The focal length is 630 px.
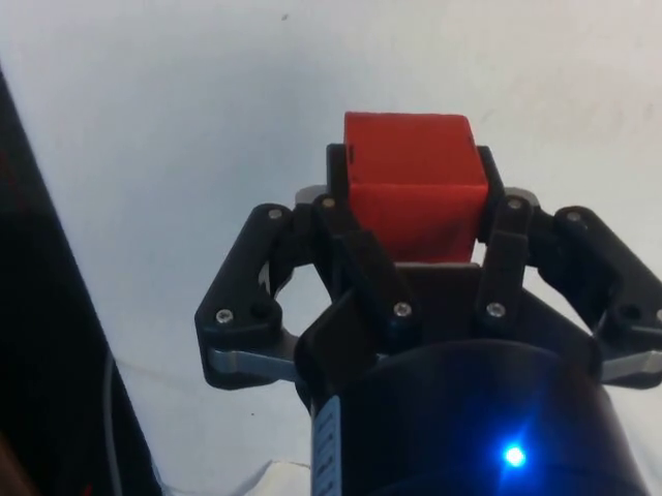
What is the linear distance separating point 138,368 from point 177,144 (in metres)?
0.267

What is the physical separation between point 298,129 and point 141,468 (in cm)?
78.0

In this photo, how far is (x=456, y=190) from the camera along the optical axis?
0.187m

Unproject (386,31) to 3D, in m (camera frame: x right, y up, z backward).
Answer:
(0.031, 0.133, -0.368)

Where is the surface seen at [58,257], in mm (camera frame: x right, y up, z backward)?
(-563, 3, -1299)

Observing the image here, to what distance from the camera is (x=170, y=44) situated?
382 millimetres

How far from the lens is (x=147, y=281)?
52.2cm

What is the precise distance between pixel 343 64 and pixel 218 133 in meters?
0.098

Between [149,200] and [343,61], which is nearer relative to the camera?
[343,61]

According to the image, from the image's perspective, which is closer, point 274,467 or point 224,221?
point 224,221

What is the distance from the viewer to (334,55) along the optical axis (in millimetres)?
380

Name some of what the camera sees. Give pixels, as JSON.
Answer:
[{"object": "cube", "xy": [410, 154]}]

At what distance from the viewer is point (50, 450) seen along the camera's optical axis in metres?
1.041

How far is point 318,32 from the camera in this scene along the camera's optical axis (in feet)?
1.218

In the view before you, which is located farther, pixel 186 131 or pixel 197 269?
pixel 197 269

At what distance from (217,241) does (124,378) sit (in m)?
0.216

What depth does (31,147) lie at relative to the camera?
439mm

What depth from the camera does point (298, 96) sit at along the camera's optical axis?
15.72 inches
